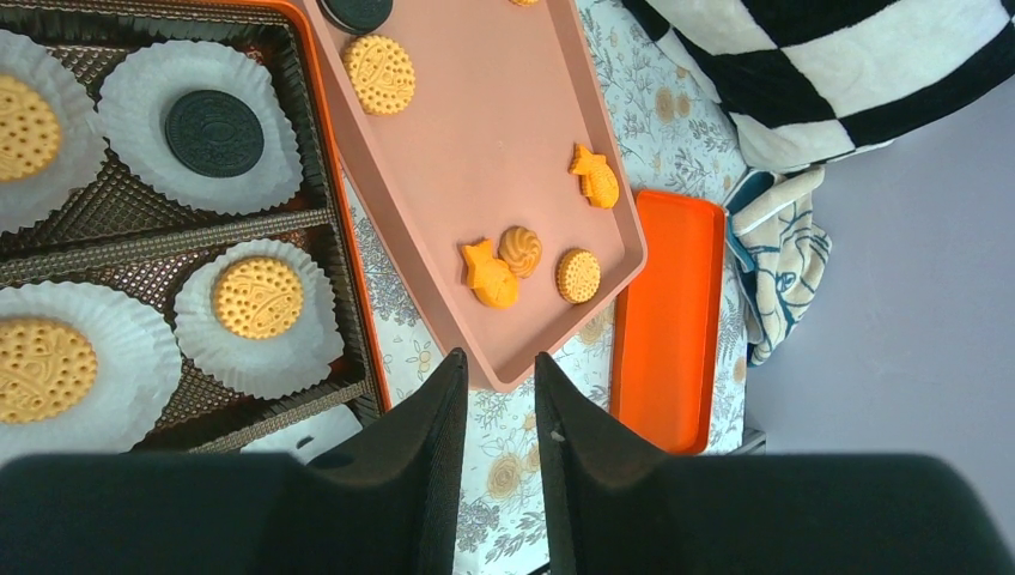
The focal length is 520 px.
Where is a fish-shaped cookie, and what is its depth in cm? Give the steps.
Position in the image: (601, 188)
Endpoints: (576, 145), (612, 207)
Apparent size = √((612 - 576)² + (207 - 145)²) = 72 px
Real size ≈ 6.4 cm
Distance = focal length · real size / apparent size = 520 · 6.4 / 72 = 46.2 cm
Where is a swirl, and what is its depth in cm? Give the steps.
Position in the image: (520, 240)
Endpoints: (510, 270), (530, 230)
Apparent size = √((530 - 510)² + (270 - 230)²) = 45 px
Real size ≈ 3.6 cm
Distance = focal length · real size / apparent size = 520 · 3.6 / 45 = 41.6 cm
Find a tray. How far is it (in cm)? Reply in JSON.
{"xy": [456, 164], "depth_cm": 37.6}
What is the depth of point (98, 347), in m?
0.250
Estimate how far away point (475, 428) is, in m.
0.431
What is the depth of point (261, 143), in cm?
28.2
